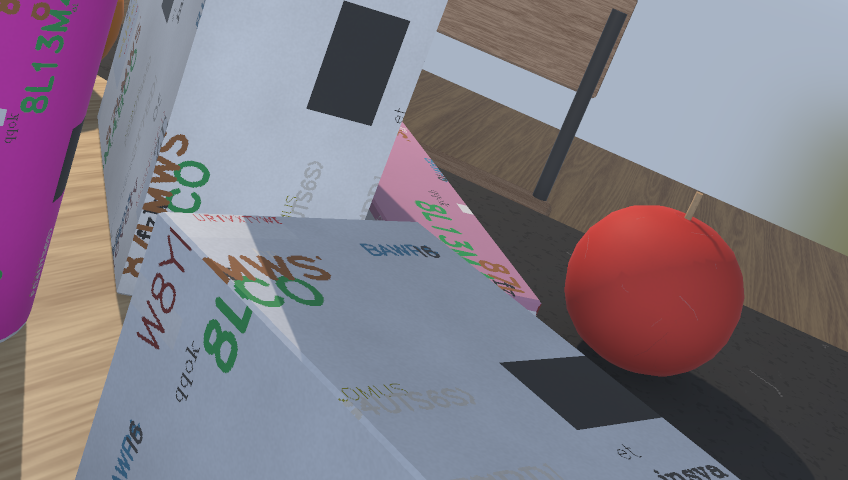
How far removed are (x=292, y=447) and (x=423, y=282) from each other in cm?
5.9

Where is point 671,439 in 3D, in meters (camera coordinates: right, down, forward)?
(0.047, 0.038, 0.225)

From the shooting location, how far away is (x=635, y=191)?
4356mm

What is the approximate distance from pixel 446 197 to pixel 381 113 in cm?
9.1

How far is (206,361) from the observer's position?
0.22 m

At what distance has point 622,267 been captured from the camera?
405mm

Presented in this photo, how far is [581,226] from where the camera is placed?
371.3 centimetres

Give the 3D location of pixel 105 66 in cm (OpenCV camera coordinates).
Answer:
(-14.3, -7.8, 53.3)

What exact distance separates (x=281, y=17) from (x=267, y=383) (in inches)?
5.62

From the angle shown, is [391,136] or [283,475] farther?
[391,136]

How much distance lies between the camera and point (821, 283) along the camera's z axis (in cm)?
413.6

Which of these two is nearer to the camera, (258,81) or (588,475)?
(588,475)

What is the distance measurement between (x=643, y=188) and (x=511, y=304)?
4.26 meters

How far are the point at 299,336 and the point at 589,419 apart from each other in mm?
56

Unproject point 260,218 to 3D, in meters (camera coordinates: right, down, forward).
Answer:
(-0.034, -0.005, 0.250)

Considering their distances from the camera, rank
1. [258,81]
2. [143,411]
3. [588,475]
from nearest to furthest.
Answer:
[588,475] < [143,411] < [258,81]

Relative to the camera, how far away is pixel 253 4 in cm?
31.8

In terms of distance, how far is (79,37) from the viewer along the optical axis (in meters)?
0.26

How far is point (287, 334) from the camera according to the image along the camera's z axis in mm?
207

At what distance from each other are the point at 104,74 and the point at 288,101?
0.713ft

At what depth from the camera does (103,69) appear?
0.53m

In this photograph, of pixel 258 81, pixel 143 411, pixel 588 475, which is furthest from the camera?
pixel 258 81
